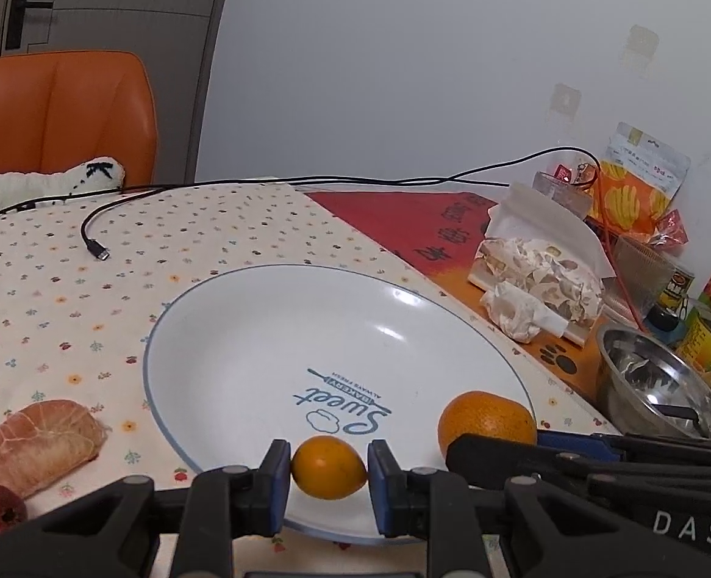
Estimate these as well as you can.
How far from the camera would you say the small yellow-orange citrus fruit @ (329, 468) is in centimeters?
The small yellow-orange citrus fruit @ (329, 468) sits about 13.8cm away.

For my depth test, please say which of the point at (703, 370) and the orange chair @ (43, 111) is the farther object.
I'd go with the orange chair @ (43, 111).

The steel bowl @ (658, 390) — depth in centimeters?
Roughly 34.0cm.

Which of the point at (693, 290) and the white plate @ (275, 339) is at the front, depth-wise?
Closer: the white plate @ (275, 339)

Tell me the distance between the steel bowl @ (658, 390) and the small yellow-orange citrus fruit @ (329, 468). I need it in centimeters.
Looks like 35.2cm.

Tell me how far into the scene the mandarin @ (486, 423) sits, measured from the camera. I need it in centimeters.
About 16.4cm from the camera.

